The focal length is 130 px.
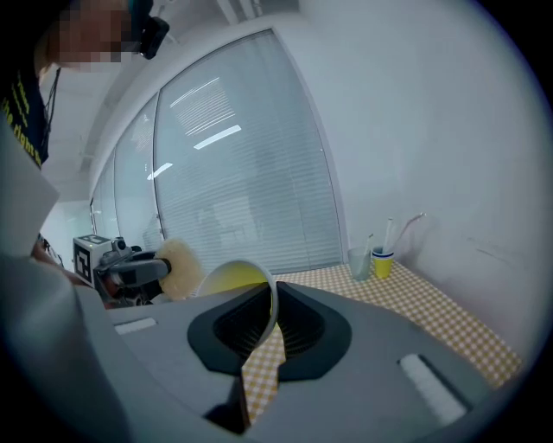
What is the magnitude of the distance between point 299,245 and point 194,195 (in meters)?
0.615

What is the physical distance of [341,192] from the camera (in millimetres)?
484

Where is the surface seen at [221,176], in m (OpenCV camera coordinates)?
(-0.279, -0.213, 0.597)

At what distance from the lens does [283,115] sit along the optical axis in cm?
49.6

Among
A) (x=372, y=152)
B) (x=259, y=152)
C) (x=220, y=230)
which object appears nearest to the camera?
(x=372, y=152)

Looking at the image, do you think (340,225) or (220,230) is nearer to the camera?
(340,225)

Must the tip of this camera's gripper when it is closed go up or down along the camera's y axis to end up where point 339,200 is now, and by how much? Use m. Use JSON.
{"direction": "up", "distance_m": 0.129}

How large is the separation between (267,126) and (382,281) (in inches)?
29.85

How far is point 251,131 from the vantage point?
537 millimetres

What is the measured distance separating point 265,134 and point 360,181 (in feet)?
1.492

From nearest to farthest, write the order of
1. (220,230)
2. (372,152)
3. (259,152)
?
1. (372,152)
2. (259,152)
3. (220,230)

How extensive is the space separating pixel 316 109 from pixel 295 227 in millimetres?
530

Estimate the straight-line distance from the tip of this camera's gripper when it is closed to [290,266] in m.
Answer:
0.536

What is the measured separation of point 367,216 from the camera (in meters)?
0.469

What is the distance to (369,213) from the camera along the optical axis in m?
0.465

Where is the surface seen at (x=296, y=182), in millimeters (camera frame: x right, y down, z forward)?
(80, -158, 542)

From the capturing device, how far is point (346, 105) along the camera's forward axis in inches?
16.03

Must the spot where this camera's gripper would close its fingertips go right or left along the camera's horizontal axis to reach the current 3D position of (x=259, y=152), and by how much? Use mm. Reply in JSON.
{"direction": "left", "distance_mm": 76}

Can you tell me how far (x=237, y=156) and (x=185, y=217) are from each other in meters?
0.474

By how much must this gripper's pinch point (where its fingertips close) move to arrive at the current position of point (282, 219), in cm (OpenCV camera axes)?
(2.9, -5.2, 47.3)

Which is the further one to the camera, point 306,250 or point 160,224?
point 160,224

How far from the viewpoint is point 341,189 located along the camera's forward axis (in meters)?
0.481

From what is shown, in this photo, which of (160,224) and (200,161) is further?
(160,224)

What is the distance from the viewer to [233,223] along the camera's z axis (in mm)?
625

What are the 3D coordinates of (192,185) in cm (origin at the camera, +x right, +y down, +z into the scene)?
(-47.8, -18.6, 63.7)

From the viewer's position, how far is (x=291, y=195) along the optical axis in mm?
556

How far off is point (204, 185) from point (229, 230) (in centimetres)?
27.5
